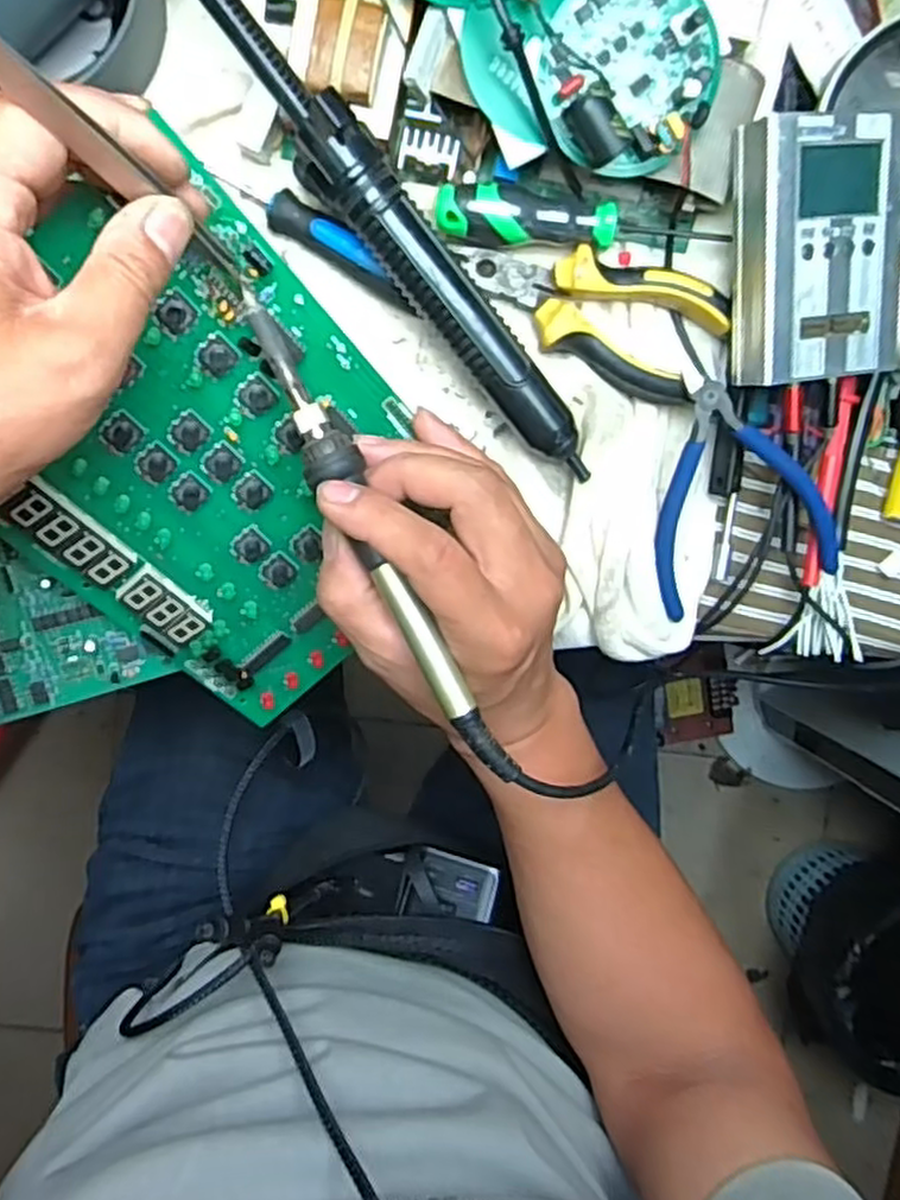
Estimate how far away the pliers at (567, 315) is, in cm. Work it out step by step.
Edges: (451, 247), (705, 373)
Physical size across the line of sight ≈ 12.5 cm
Size in pixels = √((705 − 451)² + (373 − 247)²) = 284 px
Focal length ≈ 810 px
Distance = focal length × physical size / size in pixels = 810 × 12.5 / 284 = 35.7 cm
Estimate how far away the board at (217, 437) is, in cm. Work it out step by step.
Edges: (173, 143), (264, 723)
Physical size across the line of sight ≈ 24.7 cm
Size in pixels = √((264 − 173)² + (723 − 143)²) = 587 px
Distance = focal length × physical size / size in pixels = 810 × 24.7 / 587 = 34.1 cm
